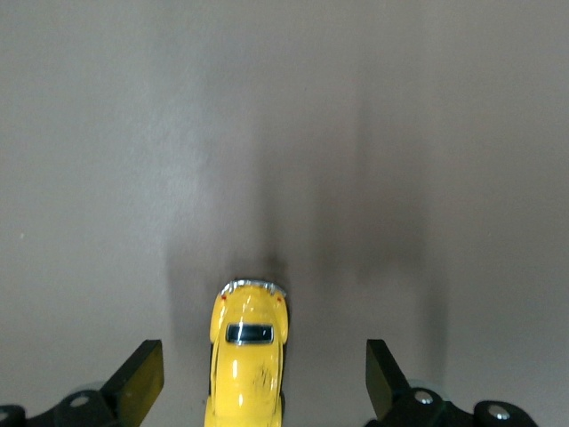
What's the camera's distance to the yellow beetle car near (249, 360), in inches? 7.2 inches
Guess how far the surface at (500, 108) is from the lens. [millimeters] 221 millimeters
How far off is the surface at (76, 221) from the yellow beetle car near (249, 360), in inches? 5.1 inches
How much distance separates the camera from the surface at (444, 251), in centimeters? 22.8 centimeters
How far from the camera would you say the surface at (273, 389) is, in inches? 7.5 inches
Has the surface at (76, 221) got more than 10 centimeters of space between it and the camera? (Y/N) Y
